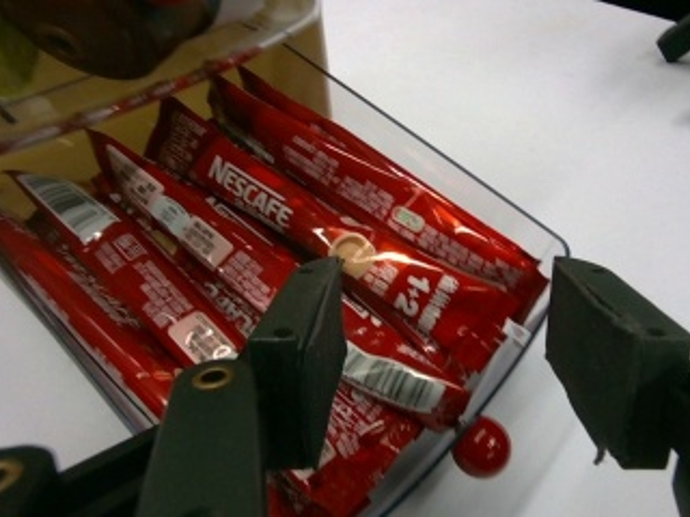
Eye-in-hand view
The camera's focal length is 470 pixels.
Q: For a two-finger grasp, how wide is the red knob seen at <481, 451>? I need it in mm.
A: 16 mm, roughly.
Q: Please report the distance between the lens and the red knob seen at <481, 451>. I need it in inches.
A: About 5.1 in from the camera.
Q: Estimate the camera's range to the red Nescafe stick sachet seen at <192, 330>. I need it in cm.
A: Somewhere near 12.8 cm.
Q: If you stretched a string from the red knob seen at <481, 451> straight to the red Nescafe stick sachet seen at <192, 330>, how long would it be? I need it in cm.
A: 8.7 cm
